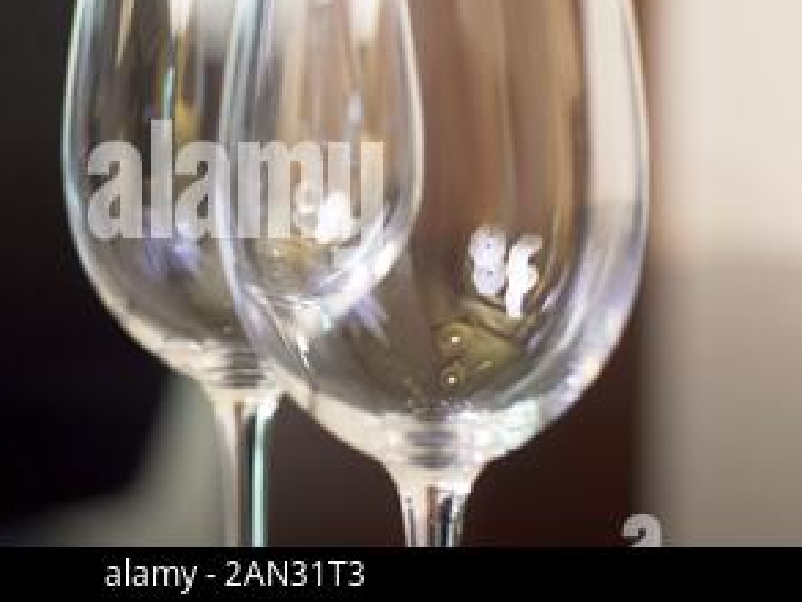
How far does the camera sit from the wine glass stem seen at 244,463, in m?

0.649 meters

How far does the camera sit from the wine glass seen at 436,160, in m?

0.531 meters

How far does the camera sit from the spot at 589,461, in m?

0.699 meters

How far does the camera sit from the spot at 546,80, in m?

0.518 meters

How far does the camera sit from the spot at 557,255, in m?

0.524 meters

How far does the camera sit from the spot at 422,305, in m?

0.546 meters

